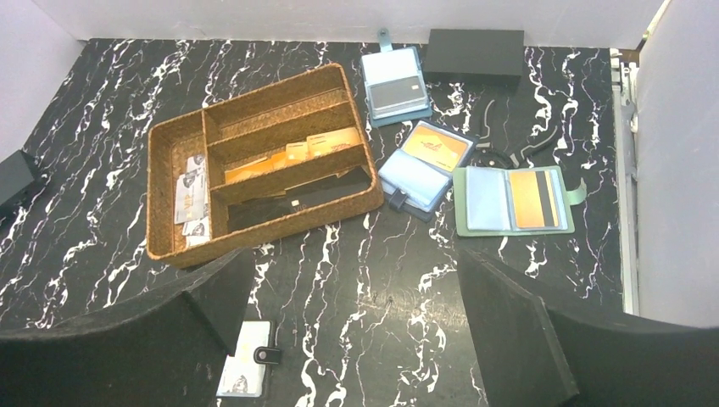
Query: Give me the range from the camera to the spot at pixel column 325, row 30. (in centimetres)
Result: Roughly 70.7 cm.
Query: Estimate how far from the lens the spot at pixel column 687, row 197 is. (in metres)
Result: That's 0.410 m.
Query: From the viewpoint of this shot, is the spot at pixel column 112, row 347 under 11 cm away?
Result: yep
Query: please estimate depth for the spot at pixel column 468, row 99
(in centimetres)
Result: The depth is 61.7 cm.
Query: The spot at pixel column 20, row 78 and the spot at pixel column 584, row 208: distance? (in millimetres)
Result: Straight line: 1126 mm.
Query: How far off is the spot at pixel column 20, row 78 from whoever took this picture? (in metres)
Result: Around 0.793 m.
